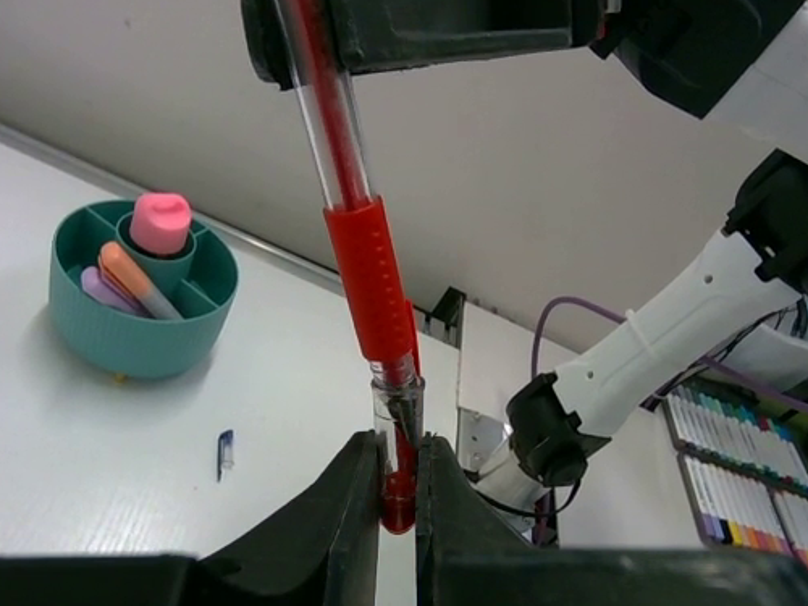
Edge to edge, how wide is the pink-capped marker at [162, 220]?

Around 4.4 centimetres.

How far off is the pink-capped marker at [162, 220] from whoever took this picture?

Around 48.8 centimetres.

